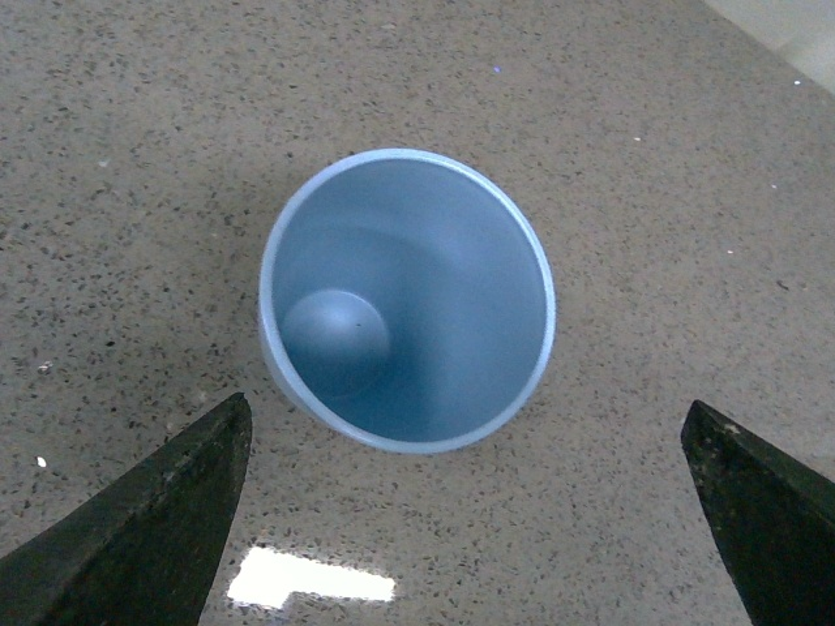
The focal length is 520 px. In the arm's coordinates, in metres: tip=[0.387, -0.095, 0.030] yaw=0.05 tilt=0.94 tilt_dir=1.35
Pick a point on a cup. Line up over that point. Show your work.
Cup: pixel (411, 301)
Where the gripper would land: (424, 432)
Error right in the image: about 0.020 m (measured in the arm's xy plane; from this camera angle, the point appears left of the landing spot)
Error up in the image: about 0.062 m
Image right, in the arm's axes = (cos(yaw), sin(yaw)) = (cos(0.05), sin(0.05)) = (0.999, 0.050)
Image up, in the arm's axes = (-sin(yaw), cos(yaw)) = (-0.050, 0.999)
Move = error right * image right + error up * image up = 0.020 * (0.999, 0.050) + 0.062 * (-0.050, 0.999) = (0.017, 0.063) m
Target = tip + move = (0.387, -0.095) + (0.017, 0.063) = (0.404, -0.032) m
Distance to move = sqrt(0.017^2 + 0.063^2) = 0.065 m
Lined up already (within 0.02 m)? 0.065 >= 0.02, so no
